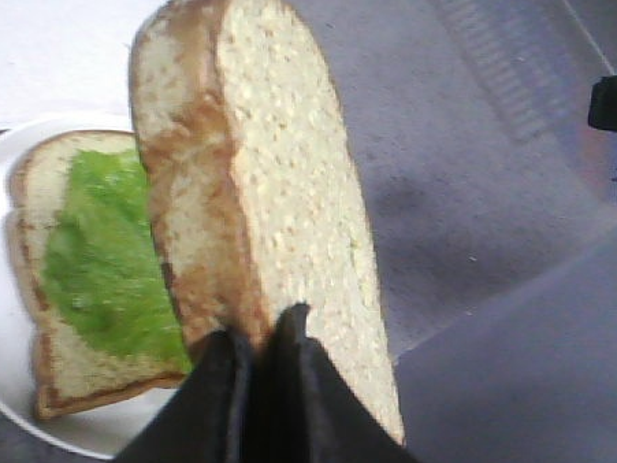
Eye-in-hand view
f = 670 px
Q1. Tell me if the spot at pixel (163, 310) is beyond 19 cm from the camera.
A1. yes

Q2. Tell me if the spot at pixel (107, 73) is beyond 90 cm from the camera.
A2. no

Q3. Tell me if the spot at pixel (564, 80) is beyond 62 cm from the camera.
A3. yes

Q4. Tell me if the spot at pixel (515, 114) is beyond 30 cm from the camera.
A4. yes

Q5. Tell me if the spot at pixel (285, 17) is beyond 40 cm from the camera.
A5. no

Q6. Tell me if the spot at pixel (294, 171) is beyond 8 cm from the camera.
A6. yes

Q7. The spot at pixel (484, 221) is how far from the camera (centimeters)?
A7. about 58.7 cm

